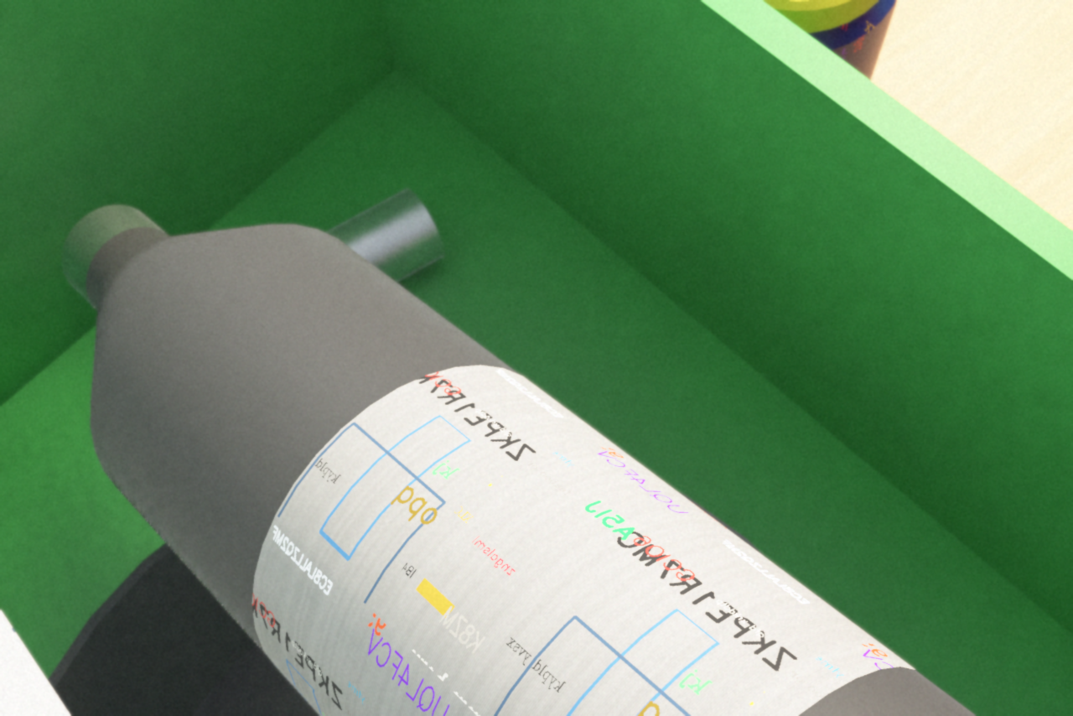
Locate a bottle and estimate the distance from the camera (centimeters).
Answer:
(427,503), 29.4 centimeters

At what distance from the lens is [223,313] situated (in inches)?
13.59

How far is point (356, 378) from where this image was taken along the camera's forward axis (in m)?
0.322

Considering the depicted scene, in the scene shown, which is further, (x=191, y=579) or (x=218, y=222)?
(x=218, y=222)

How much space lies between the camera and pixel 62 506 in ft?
1.621

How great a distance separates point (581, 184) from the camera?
0.506 m

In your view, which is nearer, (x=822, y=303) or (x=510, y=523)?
(x=510, y=523)

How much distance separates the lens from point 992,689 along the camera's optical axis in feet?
1.524

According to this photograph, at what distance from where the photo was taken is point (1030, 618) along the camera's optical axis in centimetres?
47.3

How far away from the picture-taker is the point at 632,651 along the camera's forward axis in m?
0.262

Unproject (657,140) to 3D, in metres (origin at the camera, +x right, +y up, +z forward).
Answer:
(0.036, 0.065, 0.440)

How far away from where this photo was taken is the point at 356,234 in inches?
19.79

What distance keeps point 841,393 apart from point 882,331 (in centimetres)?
5.4

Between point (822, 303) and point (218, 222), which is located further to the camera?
point (218, 222)

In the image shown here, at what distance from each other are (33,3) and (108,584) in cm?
19.2

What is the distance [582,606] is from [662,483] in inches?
1.95

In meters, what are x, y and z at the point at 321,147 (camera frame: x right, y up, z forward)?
(-0.080, 0.078, 0.547)

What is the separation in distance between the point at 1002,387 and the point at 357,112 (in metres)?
0.268
